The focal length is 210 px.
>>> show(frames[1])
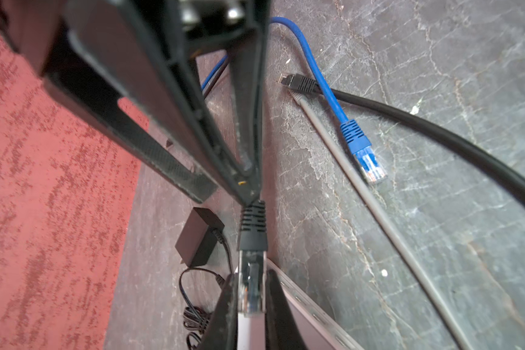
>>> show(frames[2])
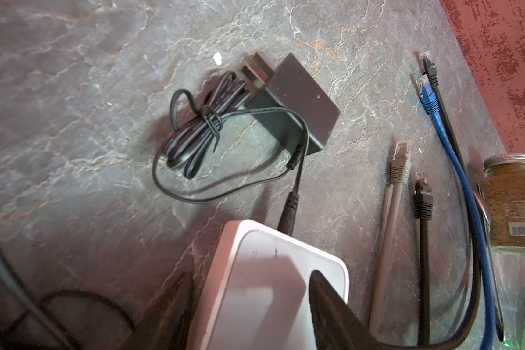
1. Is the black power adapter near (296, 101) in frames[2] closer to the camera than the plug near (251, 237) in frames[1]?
no
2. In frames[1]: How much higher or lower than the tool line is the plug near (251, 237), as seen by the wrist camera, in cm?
up: 2.1 cm
